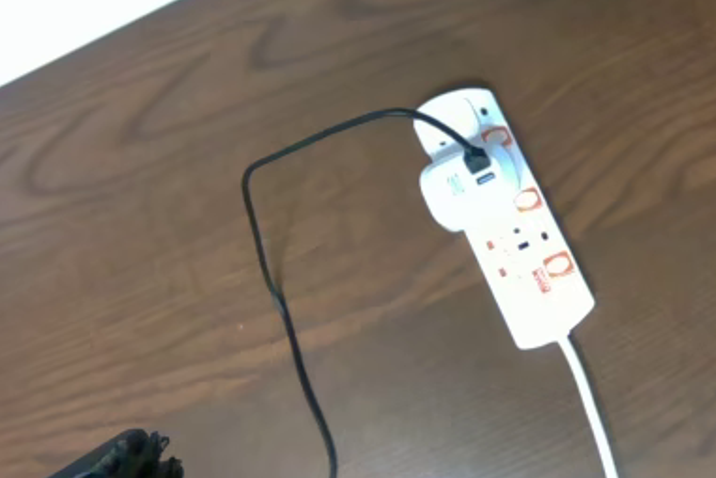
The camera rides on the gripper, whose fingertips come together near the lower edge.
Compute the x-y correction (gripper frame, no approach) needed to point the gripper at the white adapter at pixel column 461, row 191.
9 millimetres to the right, 83 millimetres down.
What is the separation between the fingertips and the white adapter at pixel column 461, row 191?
Roughly 356 millimetres.
